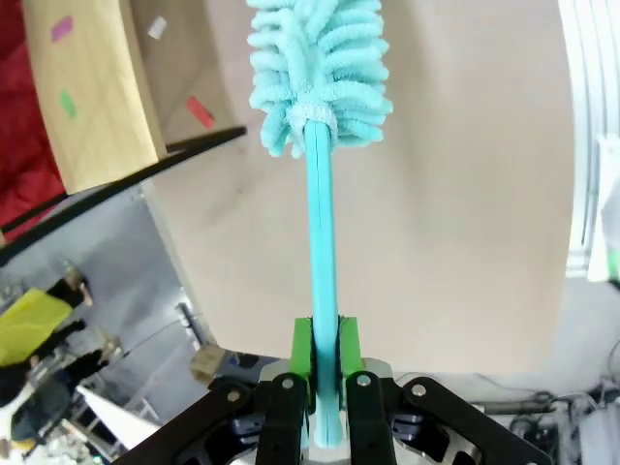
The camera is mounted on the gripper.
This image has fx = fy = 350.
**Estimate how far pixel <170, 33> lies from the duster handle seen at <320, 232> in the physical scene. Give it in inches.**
17.1 inches

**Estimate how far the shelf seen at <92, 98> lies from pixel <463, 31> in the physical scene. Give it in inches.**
15.2 inches

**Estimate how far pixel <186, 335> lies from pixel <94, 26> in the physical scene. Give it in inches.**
95.9 inches

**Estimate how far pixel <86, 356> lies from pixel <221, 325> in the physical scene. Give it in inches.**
130.8 inches

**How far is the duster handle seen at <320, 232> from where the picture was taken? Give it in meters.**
0.135 meters

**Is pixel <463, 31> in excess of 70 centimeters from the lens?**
no

